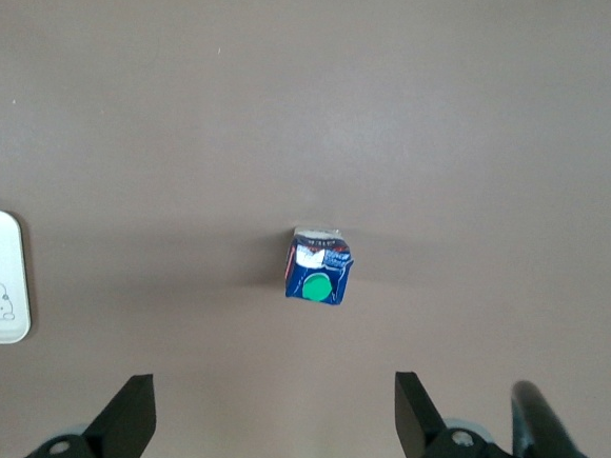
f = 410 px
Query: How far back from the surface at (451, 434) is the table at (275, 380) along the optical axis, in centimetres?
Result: 60.1 centimetres.
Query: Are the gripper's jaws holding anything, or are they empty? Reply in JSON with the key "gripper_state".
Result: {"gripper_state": "empty"}
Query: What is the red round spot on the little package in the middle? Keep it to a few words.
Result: The round spot is green, not red
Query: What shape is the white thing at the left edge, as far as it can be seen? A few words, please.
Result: Flat with rounded corners
